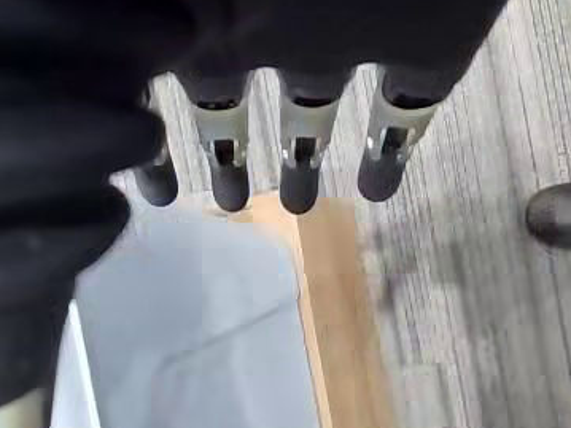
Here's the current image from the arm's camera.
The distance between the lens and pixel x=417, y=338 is 684 mm.
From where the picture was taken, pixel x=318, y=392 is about 522 mm away.
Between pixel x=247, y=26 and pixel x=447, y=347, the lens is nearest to pixel x=247, y=26.
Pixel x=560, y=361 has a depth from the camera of 624 mm.
